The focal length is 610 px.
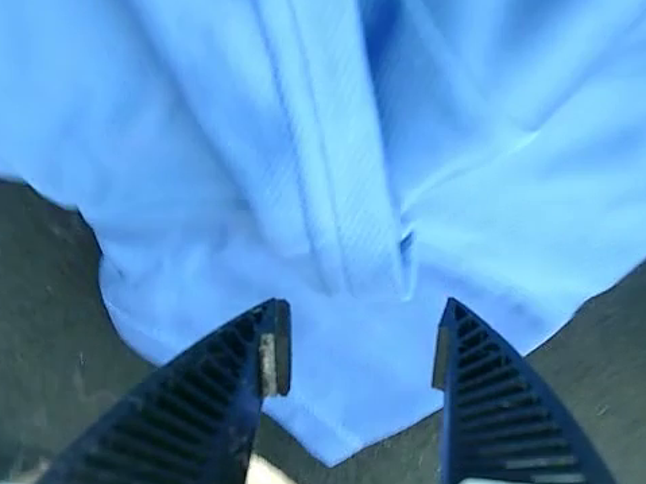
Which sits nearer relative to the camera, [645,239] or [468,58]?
[468,58]

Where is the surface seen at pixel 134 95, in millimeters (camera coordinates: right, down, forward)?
(-46, -36, 149)

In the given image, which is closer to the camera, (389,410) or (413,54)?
(413,54)

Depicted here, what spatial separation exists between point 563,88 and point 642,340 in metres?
0.098

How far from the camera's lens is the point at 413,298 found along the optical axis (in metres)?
0.185

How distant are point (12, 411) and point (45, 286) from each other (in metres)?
0.076

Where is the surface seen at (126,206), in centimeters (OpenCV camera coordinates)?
(-5.4, -1.0, 16.7)

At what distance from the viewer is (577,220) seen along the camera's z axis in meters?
0.161

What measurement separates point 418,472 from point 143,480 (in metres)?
0.184

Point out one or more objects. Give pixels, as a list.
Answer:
- blue shirt (329,111)

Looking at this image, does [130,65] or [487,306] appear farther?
[487,306]

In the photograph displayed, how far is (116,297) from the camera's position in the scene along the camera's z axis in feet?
0.623

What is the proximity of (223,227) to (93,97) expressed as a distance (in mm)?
47

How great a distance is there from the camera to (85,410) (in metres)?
0.237

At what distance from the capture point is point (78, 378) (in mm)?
225

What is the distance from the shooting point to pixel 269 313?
131mm

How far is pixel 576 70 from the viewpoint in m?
0.130

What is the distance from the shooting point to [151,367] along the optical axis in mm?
219
